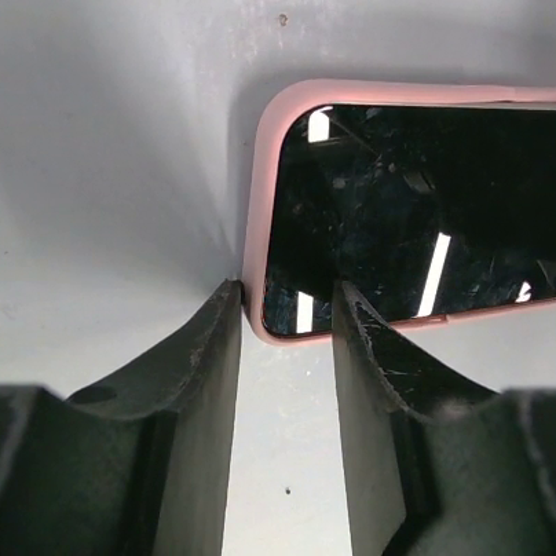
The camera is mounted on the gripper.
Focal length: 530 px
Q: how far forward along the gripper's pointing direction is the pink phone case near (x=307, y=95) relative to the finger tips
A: Roughly 19 millimetres
